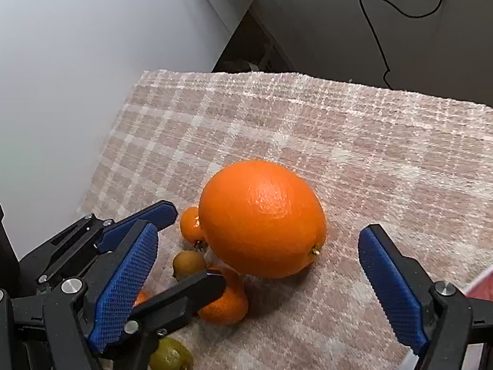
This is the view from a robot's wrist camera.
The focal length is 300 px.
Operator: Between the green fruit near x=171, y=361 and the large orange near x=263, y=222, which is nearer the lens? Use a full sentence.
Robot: From the camera's viewpoint, the closer of the large orange near x=263, y=222 and the green fruit near x=171, y=361 is the large orange.
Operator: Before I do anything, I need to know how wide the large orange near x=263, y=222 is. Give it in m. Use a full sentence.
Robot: Edge to edge, the large orange near x=263, y=222 spans 0.068 m.
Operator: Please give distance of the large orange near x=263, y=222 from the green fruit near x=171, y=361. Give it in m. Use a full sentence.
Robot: The 3D distance between the large orange near x=263, y=222 and the green fruit near x=171, y=361 comes to 0.133 m.
